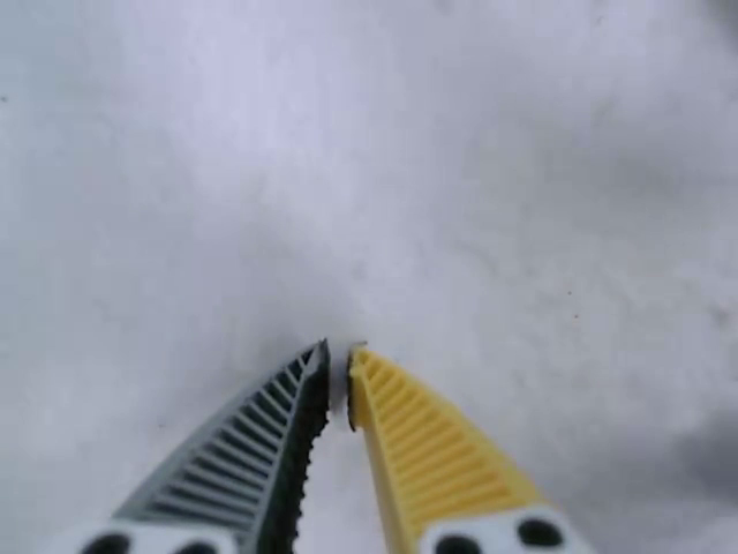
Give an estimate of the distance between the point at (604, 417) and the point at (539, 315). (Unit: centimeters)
roughly 3.3 cm
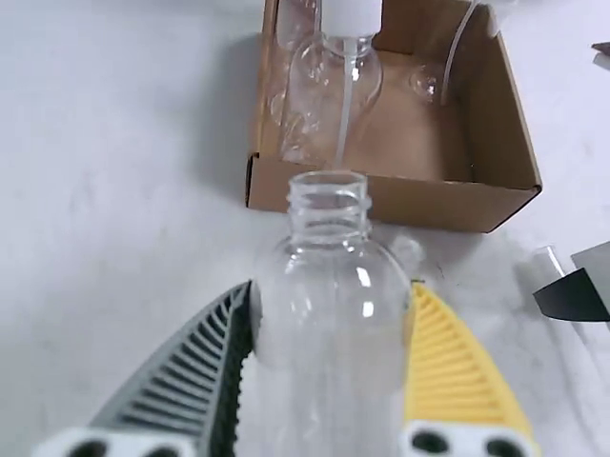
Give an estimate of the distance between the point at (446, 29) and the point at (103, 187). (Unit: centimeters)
roughly 28.2 cm
